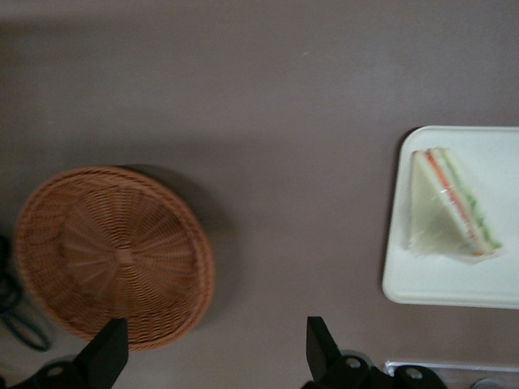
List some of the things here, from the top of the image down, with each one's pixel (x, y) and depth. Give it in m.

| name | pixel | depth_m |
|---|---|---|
| white tray | [490, 156] | 0.423 |
| wrapped sandwich | [447, 216] | 0.439 |
| brown wicker basket | [95, 245] | 0.491 |

